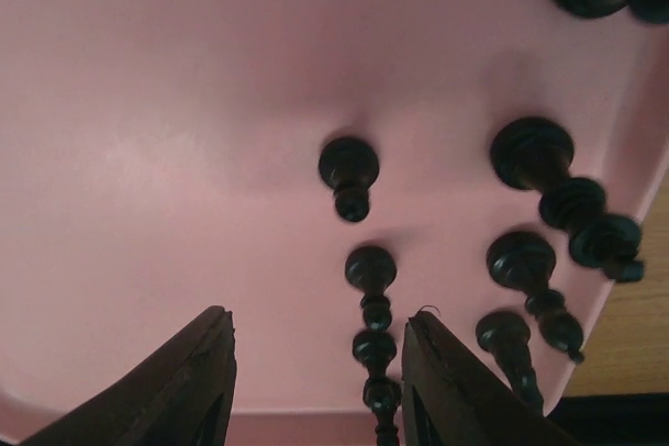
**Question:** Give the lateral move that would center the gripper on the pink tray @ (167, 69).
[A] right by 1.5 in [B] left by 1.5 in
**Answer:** B

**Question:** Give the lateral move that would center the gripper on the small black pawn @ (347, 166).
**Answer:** Right by 0.2 in.

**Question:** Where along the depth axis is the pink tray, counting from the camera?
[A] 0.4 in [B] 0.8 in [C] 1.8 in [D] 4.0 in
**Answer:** D

